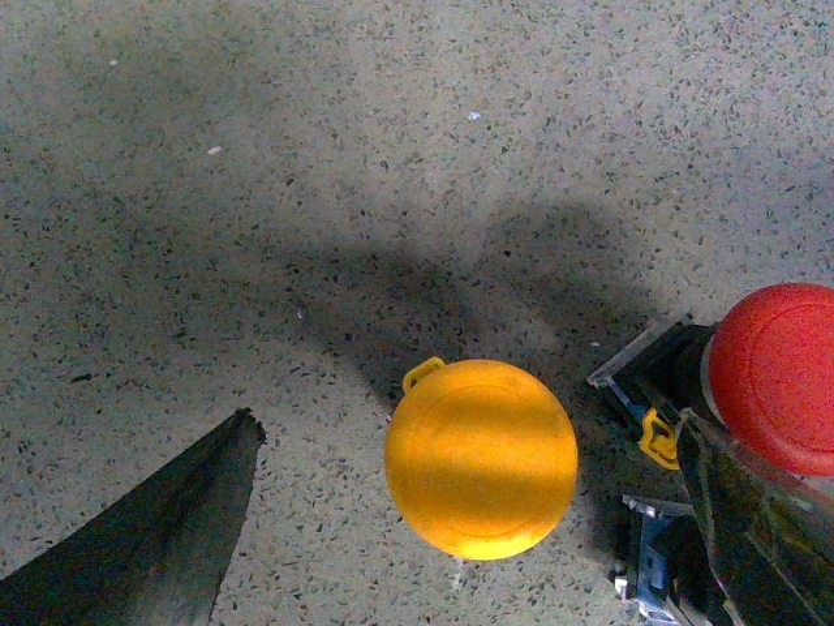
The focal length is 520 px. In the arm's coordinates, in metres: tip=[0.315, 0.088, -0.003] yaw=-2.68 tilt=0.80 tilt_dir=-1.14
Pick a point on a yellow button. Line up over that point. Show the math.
Yellow button: pixel (482, 457)
Going straight down, the gripper lands at: (462, 430)
Gap right in the image ≈ 0.004 m
Gap up in the image ≈ -0.005 m
Image right, in the arm's axes = (cos(yaw), sin(yaw)) = (cos(-2.68), sin(-2.68)) = (-0.895, -0.445)
Image up, in the arm's axes = (-sin(yaw), cos(yaw)) = (0.445, -0.895)
Move = gap right × image right + gap up × image up = 0.004 × (-0.895, -0.445) + (-0.005) × (0.445, -0.895) = (-0.006, 0.003) m
New position = tip + move = (0.315, 0.088) + (-0.006, 0.003) = (0.309, 0.091) m
Length of the move = √((-0.006)² + 0.003²) = 0.007 m
Already lined up (within 0.02 m)? 0.007 < 0.02, so yes
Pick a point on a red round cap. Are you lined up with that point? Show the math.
Red round cap: pixel (772, 352)
Going straight down, the gripper lands at: (462, 430)
Gap right in the image ≈ 0.061 m
Gap up in the image ≈ 0.014 m
Image right, in the arm's axes = (cos(yaw), sin(yaw)) = (cos(-2.68), sin(-2.68)) = (-0.895, -0.445)
Image up, in the arm's axes = (-sin(yaw), cos(yaw)) = (0.445, -0.895)
Move = gap right × image right + gap up × image up = 0.061 × (-0.895, -0.445) + 0.014 × (0.445, -0.895) = (-0.048, -0.040) m
New position = tip + move = (0.315, 0.088) + (-0.048, -0.040) = (0.267, 0.048) m
Length of the move = √((-0.048)² + (-0.040)²) = 0.062 m
Lined up (within 0.02 m)? 0.062 ≥ 0.02, so no
